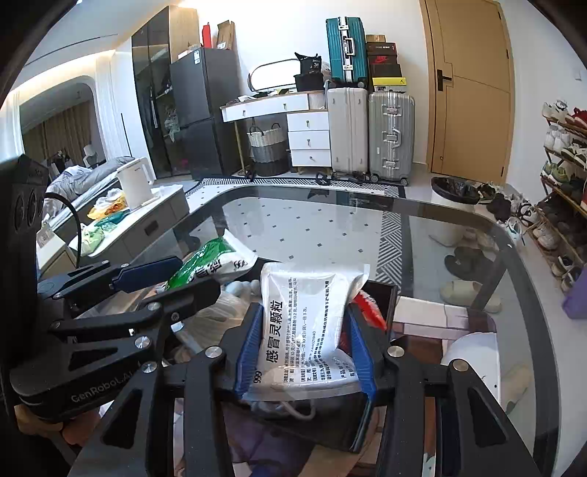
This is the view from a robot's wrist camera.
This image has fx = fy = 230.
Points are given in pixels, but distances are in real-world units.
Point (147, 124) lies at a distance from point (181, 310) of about 3.1 m.
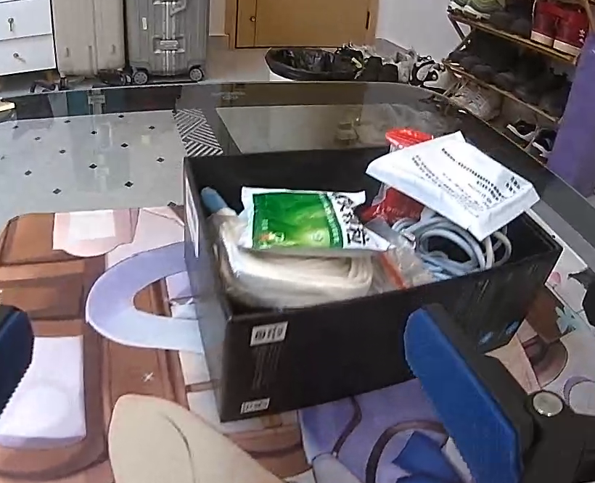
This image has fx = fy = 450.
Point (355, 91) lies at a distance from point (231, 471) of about 0.5 m.
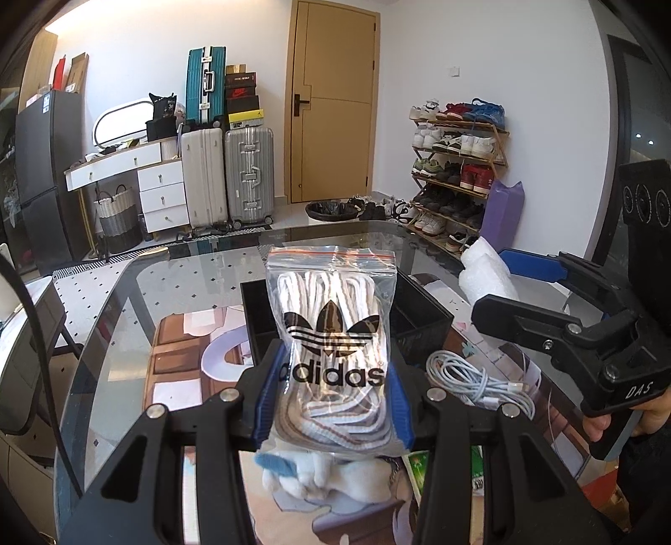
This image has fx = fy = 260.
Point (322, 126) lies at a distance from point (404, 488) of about 2.5 m.
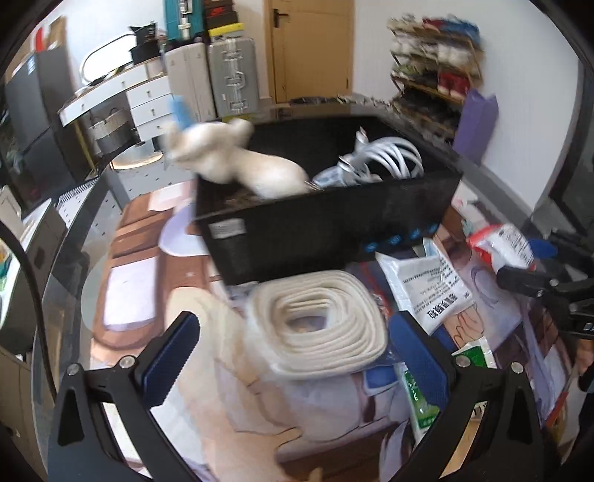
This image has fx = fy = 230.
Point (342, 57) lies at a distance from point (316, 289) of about 2.6 m.
